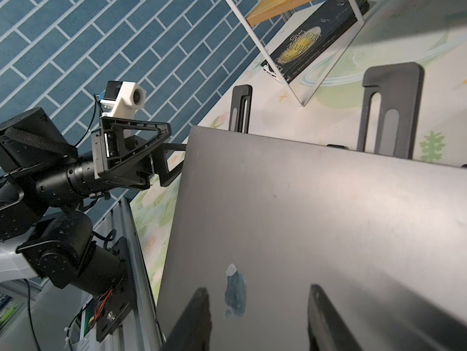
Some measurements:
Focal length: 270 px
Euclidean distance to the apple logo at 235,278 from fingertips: 4 in
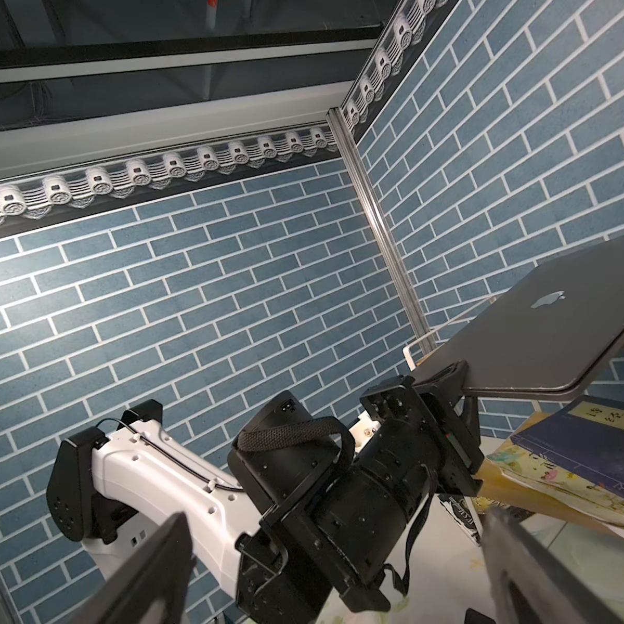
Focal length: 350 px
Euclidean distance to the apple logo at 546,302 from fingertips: 13 in
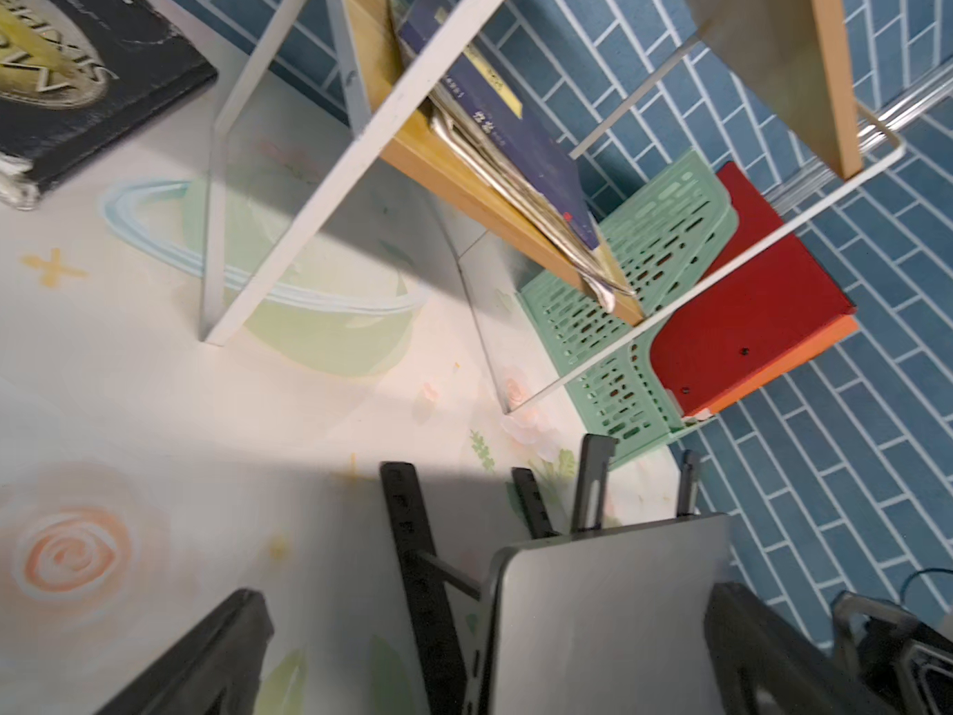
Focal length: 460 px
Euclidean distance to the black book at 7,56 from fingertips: 14 in
